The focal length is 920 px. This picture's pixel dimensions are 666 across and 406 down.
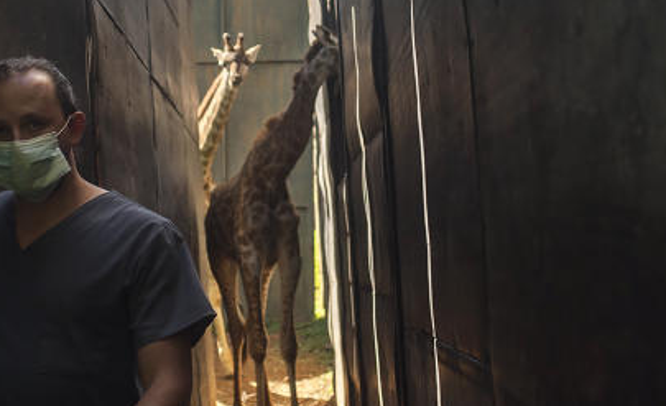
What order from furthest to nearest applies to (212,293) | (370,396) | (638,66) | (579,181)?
(212,293), (370,396), (579,181), (638,66)

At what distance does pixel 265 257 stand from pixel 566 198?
7.99 meters

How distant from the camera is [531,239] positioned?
1582 mm

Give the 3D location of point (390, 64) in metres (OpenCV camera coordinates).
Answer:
(0.22, -0.55, 3.65)

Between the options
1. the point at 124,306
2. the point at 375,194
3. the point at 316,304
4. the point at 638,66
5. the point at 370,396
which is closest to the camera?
the point at 638,66

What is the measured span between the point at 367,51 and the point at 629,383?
3.42 m

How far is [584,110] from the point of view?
127cm

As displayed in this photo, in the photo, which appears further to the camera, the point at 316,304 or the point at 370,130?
the point at 316,304

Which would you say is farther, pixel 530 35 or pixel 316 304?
pixel 316 304

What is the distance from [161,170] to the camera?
20.9ft

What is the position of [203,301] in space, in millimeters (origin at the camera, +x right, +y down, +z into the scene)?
(-314, 237, 2218)

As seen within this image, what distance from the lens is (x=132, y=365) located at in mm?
2209

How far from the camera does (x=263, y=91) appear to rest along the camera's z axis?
690 inches

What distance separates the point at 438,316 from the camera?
2.72 metres

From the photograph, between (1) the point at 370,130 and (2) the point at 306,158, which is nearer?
(1) the point at 370,130

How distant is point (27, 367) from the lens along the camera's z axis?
6.87 ft

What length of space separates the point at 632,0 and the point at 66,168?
1552mm

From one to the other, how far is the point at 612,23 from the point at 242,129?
1635cm

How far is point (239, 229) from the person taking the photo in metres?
9.32

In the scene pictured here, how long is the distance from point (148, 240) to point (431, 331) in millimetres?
1071

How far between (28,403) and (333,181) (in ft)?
21.4

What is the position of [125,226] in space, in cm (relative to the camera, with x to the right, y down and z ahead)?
(-50, 6, 221)

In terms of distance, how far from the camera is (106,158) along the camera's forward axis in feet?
13.4
